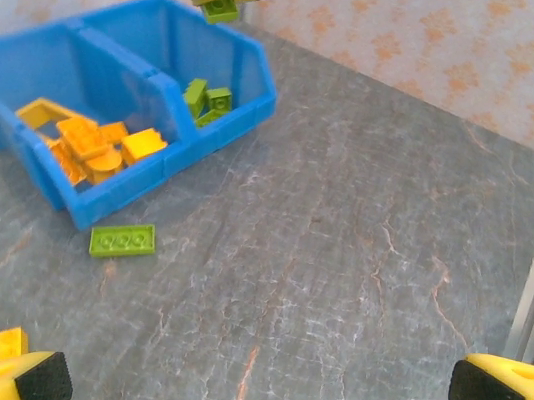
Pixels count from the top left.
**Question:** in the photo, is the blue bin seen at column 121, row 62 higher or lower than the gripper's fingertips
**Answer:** higher

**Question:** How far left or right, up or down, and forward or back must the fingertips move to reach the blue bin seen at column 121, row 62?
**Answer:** left 158 mm, up 46 mm and forward 405 mm

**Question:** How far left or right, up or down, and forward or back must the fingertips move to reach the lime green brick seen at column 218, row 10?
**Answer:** left 42 mm, up 95 mm and forward 354 mm

